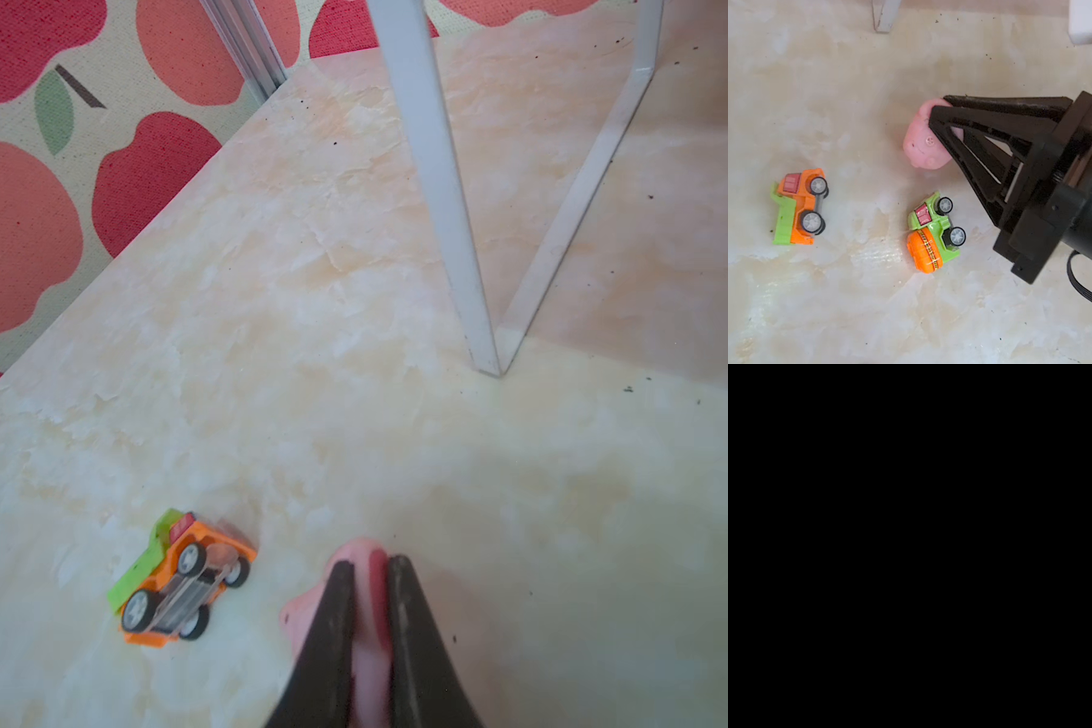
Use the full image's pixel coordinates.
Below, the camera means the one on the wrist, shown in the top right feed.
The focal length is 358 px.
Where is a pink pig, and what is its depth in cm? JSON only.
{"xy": [920, 149], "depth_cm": 24.9}
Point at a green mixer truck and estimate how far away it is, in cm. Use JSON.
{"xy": [934, 233], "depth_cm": 25.3}
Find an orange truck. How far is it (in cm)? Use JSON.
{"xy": [798, 207], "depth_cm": 22.8}
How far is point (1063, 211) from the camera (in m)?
0.16
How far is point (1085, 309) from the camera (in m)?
0.31
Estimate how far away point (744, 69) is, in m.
0.26
